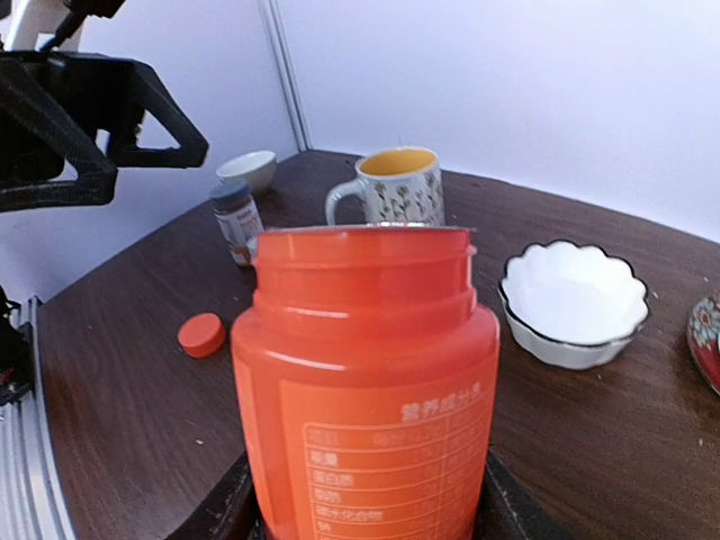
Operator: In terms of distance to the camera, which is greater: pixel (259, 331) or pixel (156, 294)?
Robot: Pixel (156, 294).
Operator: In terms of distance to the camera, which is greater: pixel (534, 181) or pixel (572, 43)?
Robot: Pixel (534, 181).
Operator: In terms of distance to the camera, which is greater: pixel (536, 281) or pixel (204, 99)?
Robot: Pixel (204, 99).
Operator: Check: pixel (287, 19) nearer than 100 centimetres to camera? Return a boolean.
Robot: True
